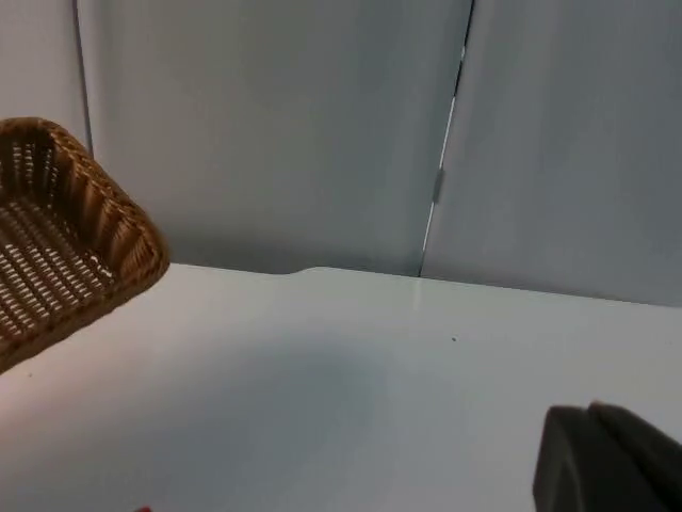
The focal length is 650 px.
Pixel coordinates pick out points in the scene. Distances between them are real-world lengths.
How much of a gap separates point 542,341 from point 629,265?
19.1 cm

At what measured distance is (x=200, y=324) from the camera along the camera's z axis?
0.649m

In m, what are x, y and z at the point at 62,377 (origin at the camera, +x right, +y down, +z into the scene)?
(-0.241, 0.089, 0.569)

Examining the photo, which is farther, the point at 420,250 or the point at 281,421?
the point at 420,250

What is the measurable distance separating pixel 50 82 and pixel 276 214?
0.966 ft

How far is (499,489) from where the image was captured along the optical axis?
0.524 meters

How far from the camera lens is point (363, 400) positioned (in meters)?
0.588

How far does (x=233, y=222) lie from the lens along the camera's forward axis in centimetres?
82.0

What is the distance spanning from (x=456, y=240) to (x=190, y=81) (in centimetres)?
36.4

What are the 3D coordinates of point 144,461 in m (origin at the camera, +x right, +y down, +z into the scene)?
(-0.151, 0.144, 0.506)

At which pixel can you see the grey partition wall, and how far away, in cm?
(268, 128), 75.1 cm

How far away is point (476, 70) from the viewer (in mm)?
693

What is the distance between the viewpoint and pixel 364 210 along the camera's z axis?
2.609ft

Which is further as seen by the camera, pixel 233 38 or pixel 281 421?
pixel 233 38

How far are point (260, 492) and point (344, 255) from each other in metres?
0.390

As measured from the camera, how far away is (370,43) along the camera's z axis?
688mm

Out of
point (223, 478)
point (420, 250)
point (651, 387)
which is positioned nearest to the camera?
point (223, 478)

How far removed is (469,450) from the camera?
553mm
